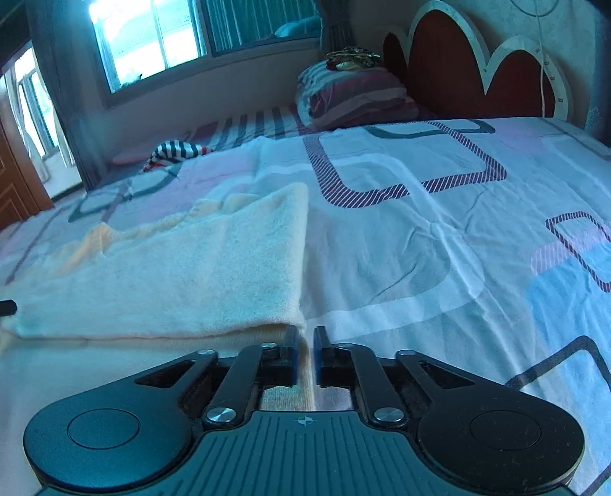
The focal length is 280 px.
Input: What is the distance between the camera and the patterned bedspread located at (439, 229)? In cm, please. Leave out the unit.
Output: 23.7
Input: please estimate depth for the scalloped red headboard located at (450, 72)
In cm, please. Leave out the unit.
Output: 95.1
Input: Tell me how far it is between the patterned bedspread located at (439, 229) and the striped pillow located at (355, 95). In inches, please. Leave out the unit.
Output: 44.9
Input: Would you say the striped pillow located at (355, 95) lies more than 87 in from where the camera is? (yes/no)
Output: no
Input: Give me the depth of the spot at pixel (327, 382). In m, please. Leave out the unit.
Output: 0.092
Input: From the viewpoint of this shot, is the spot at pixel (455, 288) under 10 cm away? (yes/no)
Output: no
